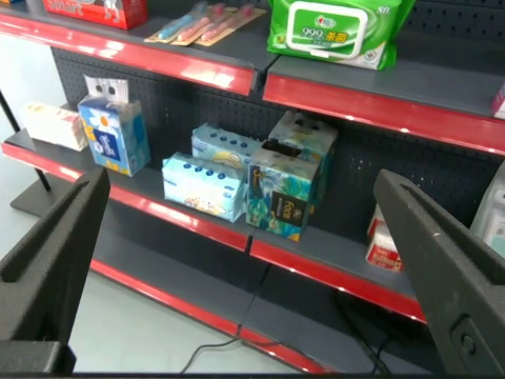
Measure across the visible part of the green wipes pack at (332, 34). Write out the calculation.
Real size ≈ 18.9 cm
Endpoints: (269, 34), (396, 34)
Apparent size = 396 − 269 = 127 px
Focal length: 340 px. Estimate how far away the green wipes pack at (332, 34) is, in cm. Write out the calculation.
Depth = focal length × real size / apparent size = 340 × 18.9 / 127 = 50.6 cm
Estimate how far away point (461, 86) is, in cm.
49.5
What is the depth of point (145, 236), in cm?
123.3
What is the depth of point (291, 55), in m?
0.568
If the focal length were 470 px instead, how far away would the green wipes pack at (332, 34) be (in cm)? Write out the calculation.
Depth = focal length × real size / apparent size = 470 × 18.9 / 127 = 69.9 cm
